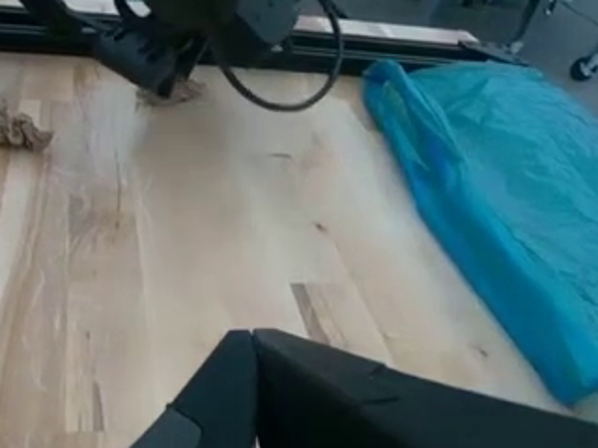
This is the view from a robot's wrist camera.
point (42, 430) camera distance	10.1 inches
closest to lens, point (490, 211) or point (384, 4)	point (490, 211)
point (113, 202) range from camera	16.0 inches
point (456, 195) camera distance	18.2 inches
